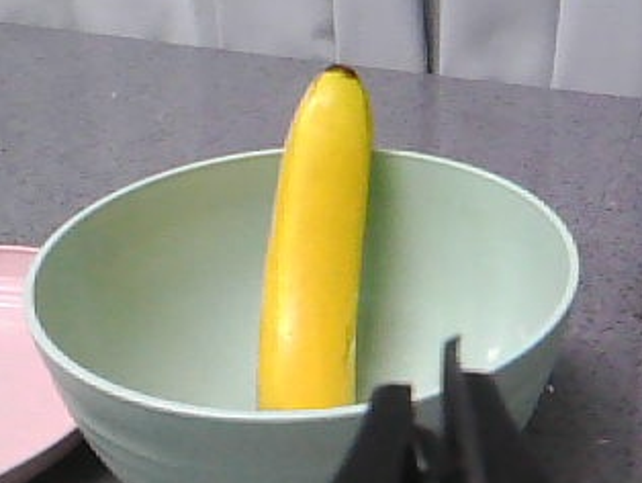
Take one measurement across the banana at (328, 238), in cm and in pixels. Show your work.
True size ≈ 3.8 cm
Opposite edges: (270, 235), (362, 241)
Size in pixels = sqrt((362 - 270)^2 + (241 - 235)^2) = 92 px
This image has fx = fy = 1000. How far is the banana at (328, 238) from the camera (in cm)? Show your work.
Depth = focal length * true size / size in pixels = 1000 * 3.8 / 92 = 41.3 cm
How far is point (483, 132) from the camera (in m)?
0.741
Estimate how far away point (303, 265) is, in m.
0.401
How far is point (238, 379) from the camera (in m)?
0.436
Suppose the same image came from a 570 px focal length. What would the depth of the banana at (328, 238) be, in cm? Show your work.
Depth = focal length * true size / size in pixels = 570 * 3.8 / 92 = 23.5 cm
